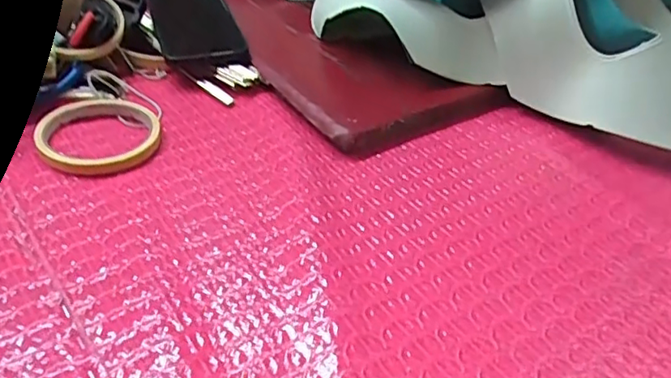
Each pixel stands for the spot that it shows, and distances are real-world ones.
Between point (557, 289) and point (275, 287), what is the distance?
0.575 feet

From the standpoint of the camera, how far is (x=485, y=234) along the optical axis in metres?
0.411

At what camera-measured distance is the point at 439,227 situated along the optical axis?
1.362 feet

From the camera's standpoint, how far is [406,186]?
17.77 inches

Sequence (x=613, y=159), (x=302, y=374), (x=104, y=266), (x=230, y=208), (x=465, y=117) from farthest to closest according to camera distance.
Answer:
1. (x=465, y=117)
2. (x=613, y=159)
3. (x=230, y=208)
4. (x=104, y=266)
5. (x=302, y=374)

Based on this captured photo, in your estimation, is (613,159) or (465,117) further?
(465,117)

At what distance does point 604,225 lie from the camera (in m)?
0.430

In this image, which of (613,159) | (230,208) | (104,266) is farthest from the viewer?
(613,159)

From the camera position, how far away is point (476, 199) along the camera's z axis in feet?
1.454

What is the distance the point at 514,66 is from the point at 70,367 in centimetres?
45.4

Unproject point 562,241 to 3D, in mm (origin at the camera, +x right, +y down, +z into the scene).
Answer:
(156, 36, 411)

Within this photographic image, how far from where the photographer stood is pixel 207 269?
1.198 feet

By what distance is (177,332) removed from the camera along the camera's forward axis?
321 mm

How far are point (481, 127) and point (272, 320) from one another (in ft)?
0.939

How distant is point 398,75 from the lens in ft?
1.832

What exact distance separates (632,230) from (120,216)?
0.357m

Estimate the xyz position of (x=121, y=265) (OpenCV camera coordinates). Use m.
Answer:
(-0.128, 0.046, 0.358)

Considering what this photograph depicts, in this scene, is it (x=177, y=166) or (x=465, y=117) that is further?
(x=465, y=117)

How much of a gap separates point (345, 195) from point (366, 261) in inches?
2.81

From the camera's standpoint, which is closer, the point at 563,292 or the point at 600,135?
the point at 563,292

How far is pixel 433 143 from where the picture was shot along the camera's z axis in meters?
0.501

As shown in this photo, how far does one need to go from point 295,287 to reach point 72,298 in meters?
0.126

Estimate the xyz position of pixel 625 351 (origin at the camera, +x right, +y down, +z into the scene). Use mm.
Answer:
(164, 92, 339)
